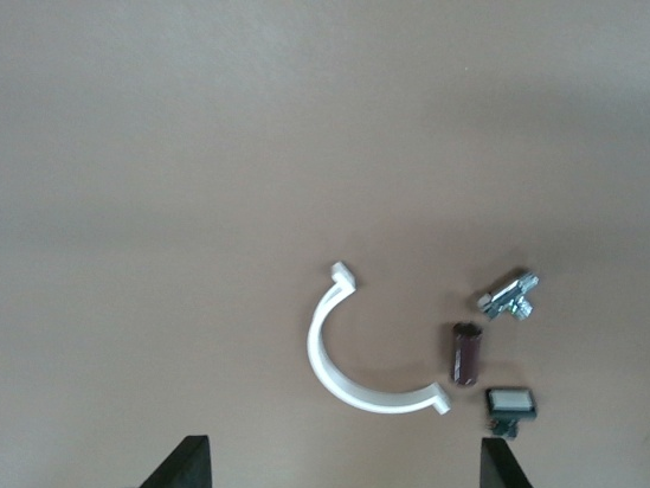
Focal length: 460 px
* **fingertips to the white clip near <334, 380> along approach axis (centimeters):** 31.8
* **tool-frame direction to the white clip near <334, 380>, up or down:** down
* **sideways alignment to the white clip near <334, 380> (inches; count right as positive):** -1.3
